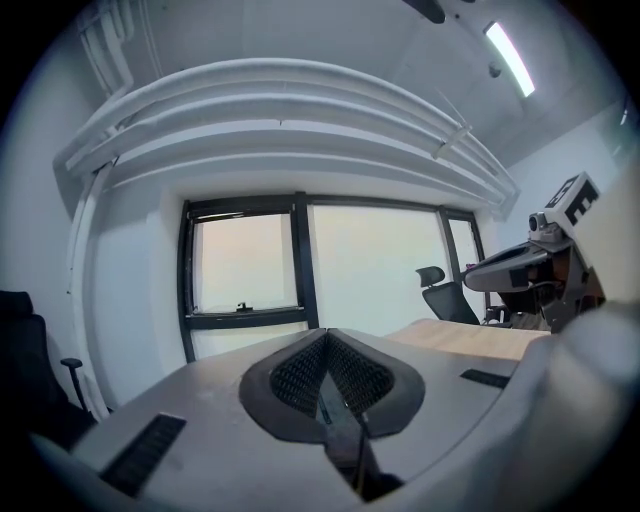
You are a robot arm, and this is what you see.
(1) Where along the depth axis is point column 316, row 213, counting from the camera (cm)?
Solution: It's 118.1 cm away.
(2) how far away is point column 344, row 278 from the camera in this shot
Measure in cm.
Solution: The camera is 112.2 cm from point column 344, row 278.
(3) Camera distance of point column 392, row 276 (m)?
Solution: Somewhere near 1.194 m.
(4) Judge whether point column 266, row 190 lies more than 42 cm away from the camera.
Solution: Yes
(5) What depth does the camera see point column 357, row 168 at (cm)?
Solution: Close to 95.0 cm.
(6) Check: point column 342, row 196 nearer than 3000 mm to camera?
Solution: Yes
